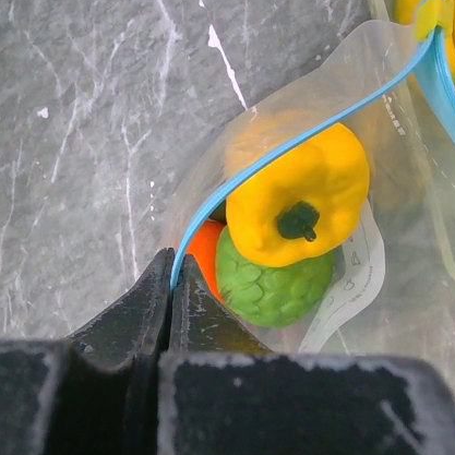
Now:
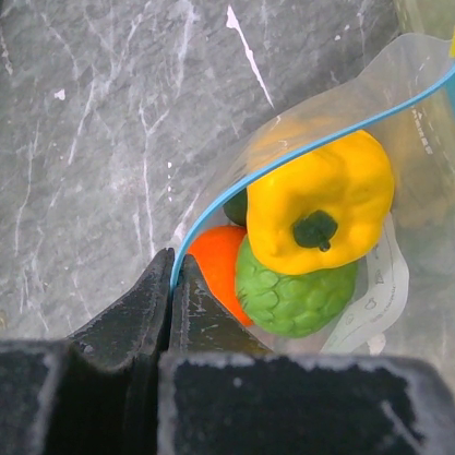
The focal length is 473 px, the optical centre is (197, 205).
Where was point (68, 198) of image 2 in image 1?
[51, 216]
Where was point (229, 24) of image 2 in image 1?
[211, 43]
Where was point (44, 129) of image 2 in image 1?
[27, 147]
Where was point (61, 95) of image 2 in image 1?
[44, 113]
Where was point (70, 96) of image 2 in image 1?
[53, 114]
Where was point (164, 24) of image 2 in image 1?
[146, 43]
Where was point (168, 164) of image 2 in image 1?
[151, 183]
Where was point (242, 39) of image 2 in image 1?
[224, 59]
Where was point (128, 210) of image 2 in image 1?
[111, 229]
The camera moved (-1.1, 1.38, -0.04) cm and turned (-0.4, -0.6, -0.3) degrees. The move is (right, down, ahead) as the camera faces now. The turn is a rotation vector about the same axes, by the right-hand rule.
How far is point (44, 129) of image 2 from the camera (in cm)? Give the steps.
In image 1: (27, 147)
Lens distortion: small
Without the rotation = (27, 147) rotated by (0.4, 0.6, 0.3) degrees = (33, 143)
Disparity in y = 143 - 129 = 14 px
Pixels from centre = 143 - 205 = -62 px
Depth = (focal length * move down - pixels from centre * move ahead) / disparity = (473 * 1.38 - (-62) * (-0.04)) / 14 = (652.74 - 2.48) / 14 = 650.26 / 14 = 46.4 cm
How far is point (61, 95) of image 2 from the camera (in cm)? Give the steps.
In image 1: (44, 113)
Lens distortion: small
Without the rotation = (44, 113) rotated by (0.4, 0.6, 0.3) degrees = (50, 109)
Disparity in y = 109 - 95 = 14 px
Pixels from centre = 109 - 205 = -96 px
Depth = (focal length * move down - pixels from centre * move ahead) / disparity = (473 * 1.38 - (-96) * (-0.04)) / 14 = (652.74 - 3.84) / 14 = 648.9 / 14 = 46.4 cm
